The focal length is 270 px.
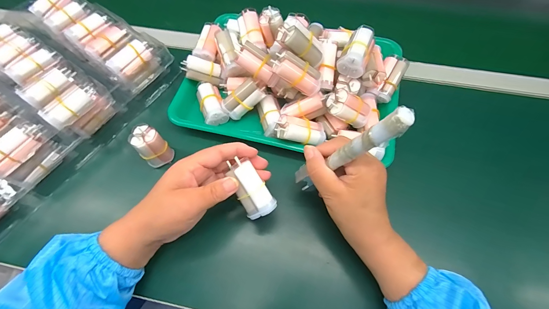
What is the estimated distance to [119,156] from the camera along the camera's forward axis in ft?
1.38

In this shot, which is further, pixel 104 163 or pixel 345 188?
pixel 104 163

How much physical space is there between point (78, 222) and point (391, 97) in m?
0.51

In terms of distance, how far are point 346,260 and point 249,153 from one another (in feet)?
0.59

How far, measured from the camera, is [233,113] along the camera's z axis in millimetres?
404

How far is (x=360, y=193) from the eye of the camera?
26.3 centimetres

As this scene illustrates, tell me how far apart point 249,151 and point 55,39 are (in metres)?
0.44

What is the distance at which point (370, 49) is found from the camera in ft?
1.20

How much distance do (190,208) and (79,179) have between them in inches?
9.62

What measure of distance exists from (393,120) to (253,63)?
8.58 inches

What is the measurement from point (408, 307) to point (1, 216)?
51.0 cm

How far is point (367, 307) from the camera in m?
0.31

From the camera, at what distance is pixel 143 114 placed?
44.1 cm

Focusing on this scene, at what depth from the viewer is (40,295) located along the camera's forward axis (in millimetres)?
242

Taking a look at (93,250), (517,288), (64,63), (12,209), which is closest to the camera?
(93,250)

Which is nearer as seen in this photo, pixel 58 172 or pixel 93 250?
pixel 93 250

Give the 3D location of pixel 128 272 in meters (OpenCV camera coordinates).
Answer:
(-0.154, 0.124, 0.279)

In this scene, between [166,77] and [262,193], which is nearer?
[262,193]

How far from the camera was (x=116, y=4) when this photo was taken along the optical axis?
1498mm

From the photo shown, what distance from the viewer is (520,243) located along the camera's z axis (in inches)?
33.35

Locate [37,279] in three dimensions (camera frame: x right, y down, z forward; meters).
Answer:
(-0.218, 0.114, 0.244)

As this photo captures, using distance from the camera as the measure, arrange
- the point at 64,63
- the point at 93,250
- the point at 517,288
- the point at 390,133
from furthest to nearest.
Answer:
the point at 517,288
the point at 64,63
the point at 93,250
the point at 390,133

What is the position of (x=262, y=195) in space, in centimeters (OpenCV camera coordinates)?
(-1.3, 4.5, 29.0)
